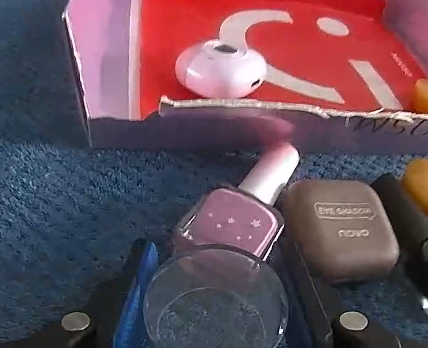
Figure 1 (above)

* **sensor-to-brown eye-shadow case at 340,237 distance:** 0.142 m
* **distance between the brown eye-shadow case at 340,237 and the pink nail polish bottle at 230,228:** 0.045 m
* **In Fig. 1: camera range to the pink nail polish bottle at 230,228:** 0.135 m
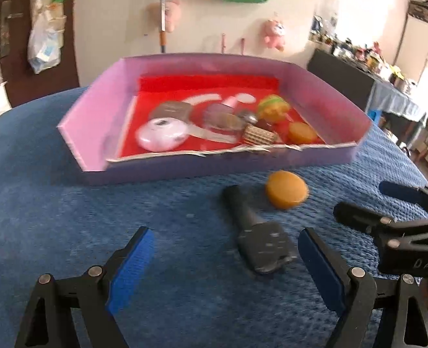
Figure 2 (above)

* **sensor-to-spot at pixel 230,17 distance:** 1.029 m
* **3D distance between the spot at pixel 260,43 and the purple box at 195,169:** 1.430 m
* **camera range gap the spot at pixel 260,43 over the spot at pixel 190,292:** 1.079 m
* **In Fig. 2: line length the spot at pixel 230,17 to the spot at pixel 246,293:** 1.449 m
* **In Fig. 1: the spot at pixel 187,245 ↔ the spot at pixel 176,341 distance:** 0.046 m
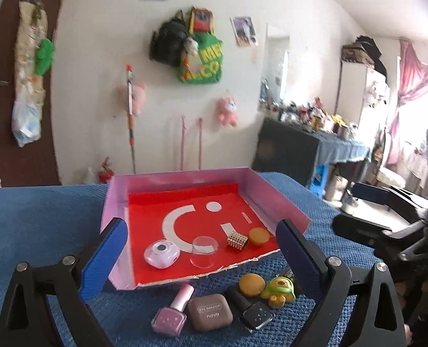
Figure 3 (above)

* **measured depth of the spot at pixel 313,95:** 1.854 m
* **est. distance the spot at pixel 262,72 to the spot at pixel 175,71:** 0.788 m
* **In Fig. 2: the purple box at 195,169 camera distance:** 0.169 m
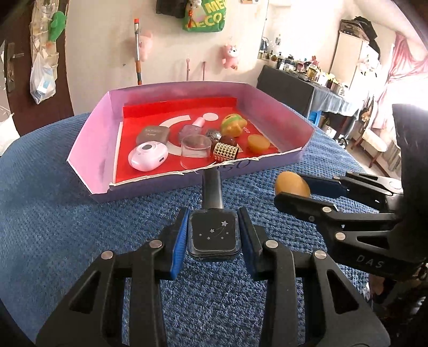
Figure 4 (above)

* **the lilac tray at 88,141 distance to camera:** 0.159 m
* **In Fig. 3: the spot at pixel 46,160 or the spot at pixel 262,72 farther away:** the spot at pixel 262,72
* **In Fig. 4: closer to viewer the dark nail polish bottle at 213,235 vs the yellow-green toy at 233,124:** the dark nail polish bottle
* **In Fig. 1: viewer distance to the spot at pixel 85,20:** 0.158 m
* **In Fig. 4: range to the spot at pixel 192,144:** 0.238 m
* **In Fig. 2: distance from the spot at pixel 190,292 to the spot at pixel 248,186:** 0.106 m
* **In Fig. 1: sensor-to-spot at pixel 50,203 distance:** 0.147 m
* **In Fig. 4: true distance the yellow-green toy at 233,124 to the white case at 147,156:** 0.143 m
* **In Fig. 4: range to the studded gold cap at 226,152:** 0.214 m
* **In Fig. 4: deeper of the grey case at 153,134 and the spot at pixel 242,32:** the spot at pixel 242,32
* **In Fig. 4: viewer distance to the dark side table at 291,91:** 1.134 m
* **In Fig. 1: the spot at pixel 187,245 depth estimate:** 0.129 m
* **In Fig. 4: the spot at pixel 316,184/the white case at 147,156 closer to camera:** the spot at pixel 316,184
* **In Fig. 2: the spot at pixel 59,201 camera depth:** 0.147 m
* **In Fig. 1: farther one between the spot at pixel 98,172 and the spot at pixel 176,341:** the spot at pixel 98,172
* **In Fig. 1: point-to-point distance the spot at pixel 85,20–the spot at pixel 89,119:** 0.050 m
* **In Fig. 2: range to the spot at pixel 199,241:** 0.139 m
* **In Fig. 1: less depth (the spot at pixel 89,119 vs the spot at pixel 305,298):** the spot at pixel 305,298
